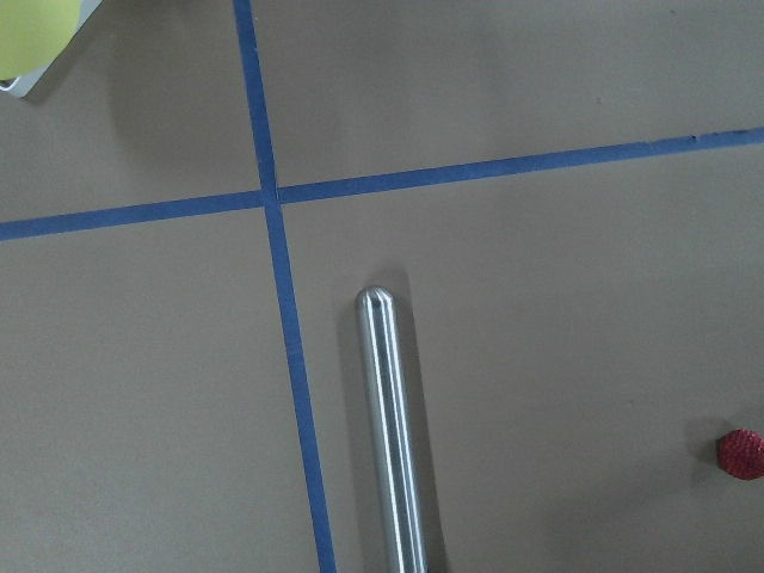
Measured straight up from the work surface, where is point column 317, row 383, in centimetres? 0.0 centimeters
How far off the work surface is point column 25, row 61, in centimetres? 8.0 centimeters
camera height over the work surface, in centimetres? 33.1 centimeters
